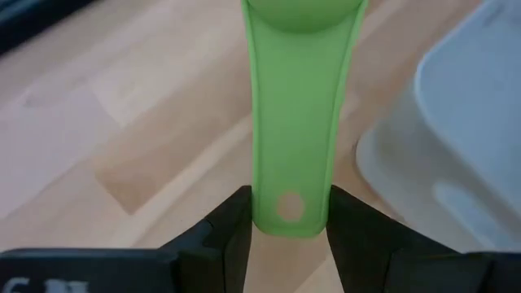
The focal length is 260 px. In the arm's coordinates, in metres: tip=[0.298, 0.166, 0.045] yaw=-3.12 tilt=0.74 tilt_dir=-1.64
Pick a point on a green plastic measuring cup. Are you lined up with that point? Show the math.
Green plastic measuring cup: at (297, 114)
Spot straight below the gripper: (287, 194)
Offset right in the image ~ 0.000 m
Offset up in the image ~ 0.022 m
Image right, in the arm's axes = (cos(yaw), sin(yaw)) = (cos(-3.12), sin(-3.12)) = (-1.000, -0.022)
Image up, in the arm's axes = (-sin(yaw), cos(yaw)) = (0.022, -1.000)
Move = offset right * image right + offset up * image up = 0.000 * (-1.000, -0.022) + 0.022 * (0.022, -1.000) = (0.000, -0.022) m
Target = tip + move = (0.298, 0.166) + (0.000, -0.022) = (0.298, 0.144) m
Length of the move = sqrt(0.000**2 + (-0.022)**2) = 0.022 m
Lined up (within 0.02 m)? 0.022 >= 0.02, so no
